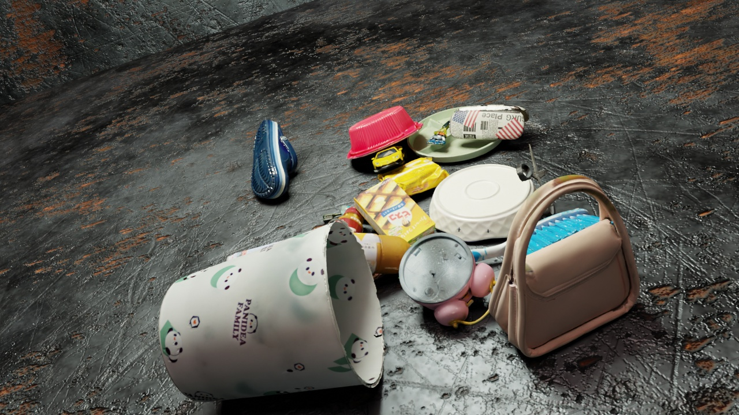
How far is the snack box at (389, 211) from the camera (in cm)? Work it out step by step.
Endpoints: (369, 188), (417, 239)
Actual size ≈ 13.0 cm
Apparent size = √((417 - 369)² + (239 - 188)²) = 70 px
Focal length ≈ 530 px
Depth = focal length × actual size / apparent size = 530 × 13.0 / 70 = 98.4 cm
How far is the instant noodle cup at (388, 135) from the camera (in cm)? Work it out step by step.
Endpoints: (347, 158), (422, 124)
Actual size ≈ 18.8 cm
Apparent size = √((422 - 347)² + (158 - 124)²) = 82 px
Depth = focal length × actual size / apparent size = 530 × 18.8 / 82 = 121.5 cm
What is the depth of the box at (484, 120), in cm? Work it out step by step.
Endpoints: (449, 120), (526, 120)
Actual size ≈ 16.5 cm
Apparent size = 526 - 449 = 77 px
Depth = focal length × actual size / apparent size = 530 × 16.5 / 77 = 113.6 cm
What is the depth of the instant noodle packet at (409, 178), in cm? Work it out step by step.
Endpoints: (378, 177), (449, 174)
Actual size ≈ 14.6 cm
Apparent size = √((449 - 378)² + (177 - 174)²) = 71 px
Depth = focal length × actual size / apparent size = 530 × 14.6 / 71 = 109.0 cm
